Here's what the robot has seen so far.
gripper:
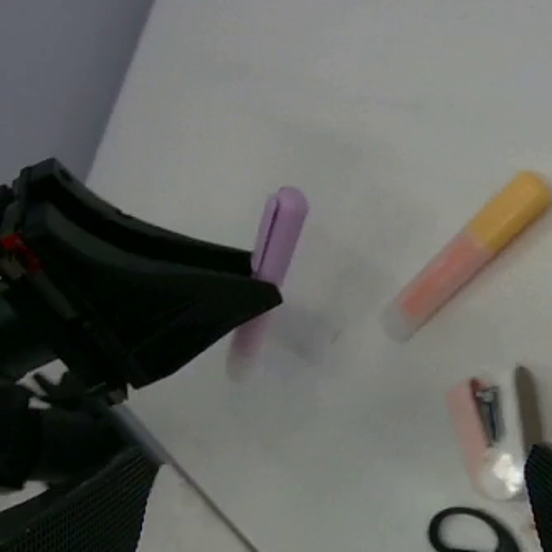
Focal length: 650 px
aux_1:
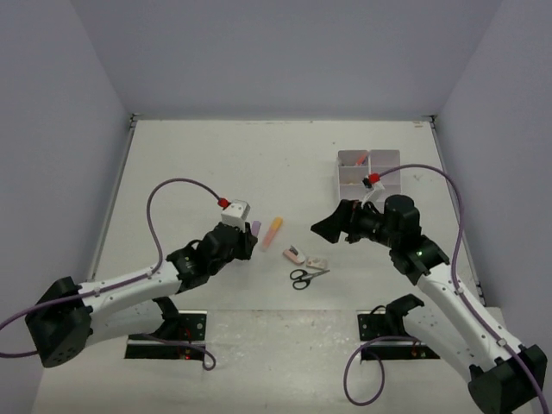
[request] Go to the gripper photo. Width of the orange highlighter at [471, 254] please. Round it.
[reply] 0.02 m
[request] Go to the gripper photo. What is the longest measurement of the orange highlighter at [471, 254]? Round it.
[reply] 0.12 m
